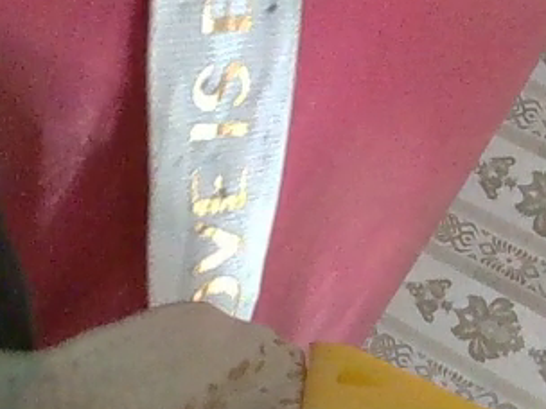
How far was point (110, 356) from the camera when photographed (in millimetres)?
69

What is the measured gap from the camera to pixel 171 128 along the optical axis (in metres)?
0.089

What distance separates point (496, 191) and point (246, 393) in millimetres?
676

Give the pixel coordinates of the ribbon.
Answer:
(228, 72)

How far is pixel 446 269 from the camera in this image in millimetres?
722

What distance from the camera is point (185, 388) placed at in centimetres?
6.9

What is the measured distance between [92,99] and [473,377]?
2.297ft

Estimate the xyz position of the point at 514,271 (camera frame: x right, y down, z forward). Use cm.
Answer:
(24.2, 6.7, 70.7)

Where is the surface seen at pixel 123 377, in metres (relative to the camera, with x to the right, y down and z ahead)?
(-0.014, 0.016, 0.067)

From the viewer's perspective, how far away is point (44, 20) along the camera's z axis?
0.229 ft

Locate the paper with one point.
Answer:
(424, 17)

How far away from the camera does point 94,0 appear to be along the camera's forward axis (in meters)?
0.072

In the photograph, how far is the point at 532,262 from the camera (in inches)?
27.67

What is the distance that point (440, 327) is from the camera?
0.724 m
